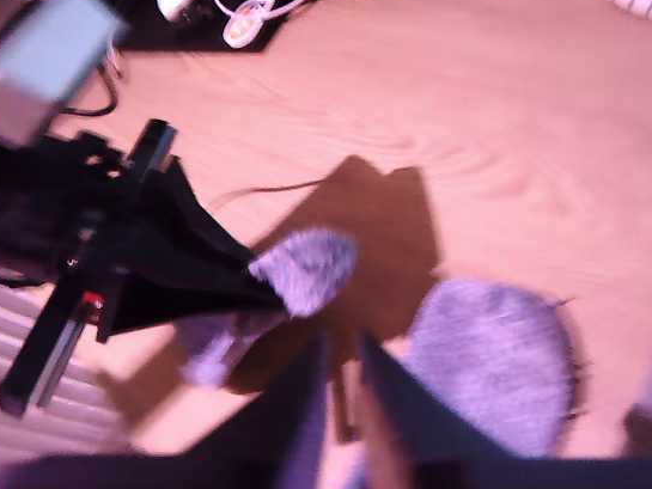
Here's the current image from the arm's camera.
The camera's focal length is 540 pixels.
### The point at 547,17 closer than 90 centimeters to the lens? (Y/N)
Y

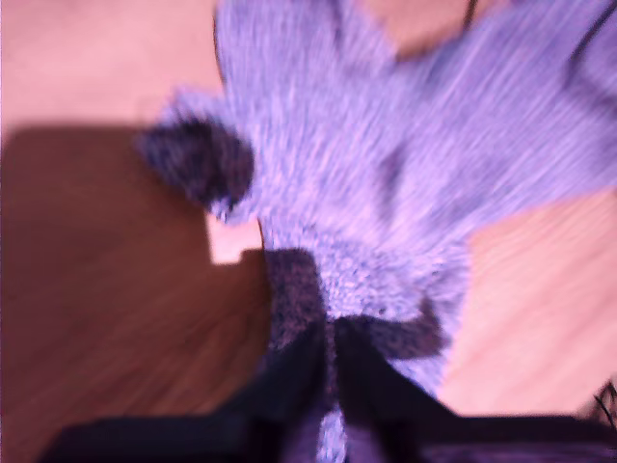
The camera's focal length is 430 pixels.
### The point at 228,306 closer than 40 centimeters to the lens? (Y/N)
Y

